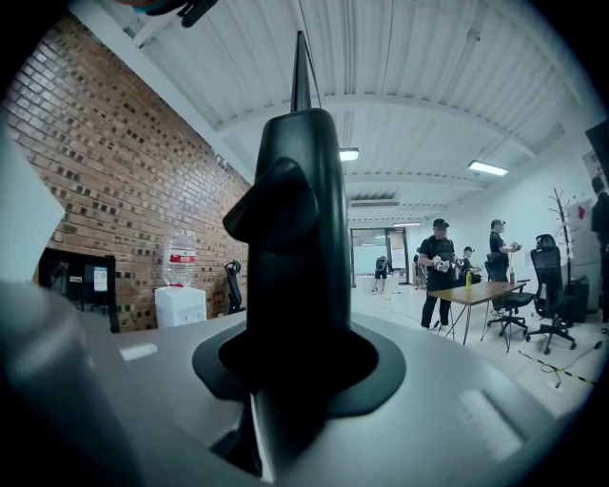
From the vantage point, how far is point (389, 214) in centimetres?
404.9

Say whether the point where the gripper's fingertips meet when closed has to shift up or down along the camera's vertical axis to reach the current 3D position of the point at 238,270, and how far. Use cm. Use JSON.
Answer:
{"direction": "down", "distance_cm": 25.9}

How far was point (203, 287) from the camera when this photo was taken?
120.7 cm

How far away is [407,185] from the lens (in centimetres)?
248.6

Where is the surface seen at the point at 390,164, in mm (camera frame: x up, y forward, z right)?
(1344, 2116, 1496)

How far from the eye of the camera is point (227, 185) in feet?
5.24

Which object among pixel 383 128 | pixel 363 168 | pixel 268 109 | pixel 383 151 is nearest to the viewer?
pixel 268 109

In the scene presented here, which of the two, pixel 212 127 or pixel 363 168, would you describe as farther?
pixel 363 168

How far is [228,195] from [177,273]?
1.18 meters

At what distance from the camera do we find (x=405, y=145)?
164.1cm

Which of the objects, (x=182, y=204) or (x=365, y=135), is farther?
(x=365, y=135)

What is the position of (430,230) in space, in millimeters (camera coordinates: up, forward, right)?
(355, 4036, 4351)

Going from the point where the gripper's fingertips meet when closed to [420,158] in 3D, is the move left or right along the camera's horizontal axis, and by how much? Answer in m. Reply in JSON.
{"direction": "right", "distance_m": 1.962}

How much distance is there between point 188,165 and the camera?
3.343 ft

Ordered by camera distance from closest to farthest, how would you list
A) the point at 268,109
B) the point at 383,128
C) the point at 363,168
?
the point at 268,109
the point at 383,128
the point at 363,168

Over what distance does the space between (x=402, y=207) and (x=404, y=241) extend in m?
1.26

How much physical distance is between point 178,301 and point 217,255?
0.83 metres

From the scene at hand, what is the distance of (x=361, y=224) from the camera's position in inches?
168.46

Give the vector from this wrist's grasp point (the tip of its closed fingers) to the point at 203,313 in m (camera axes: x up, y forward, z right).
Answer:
(-0.467, 0.731, -0.720)

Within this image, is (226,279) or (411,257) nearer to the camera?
(226,279)

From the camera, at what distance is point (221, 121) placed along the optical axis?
1.30 m

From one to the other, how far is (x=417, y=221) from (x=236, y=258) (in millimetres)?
5386

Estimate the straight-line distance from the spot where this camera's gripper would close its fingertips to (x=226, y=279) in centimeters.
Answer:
177.7

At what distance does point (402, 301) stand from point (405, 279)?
193.1cm

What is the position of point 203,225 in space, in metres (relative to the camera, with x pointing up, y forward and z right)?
(0.149, 1.252, -1.012)

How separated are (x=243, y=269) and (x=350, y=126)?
2363 mm

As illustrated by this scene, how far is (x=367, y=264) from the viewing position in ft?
13.48
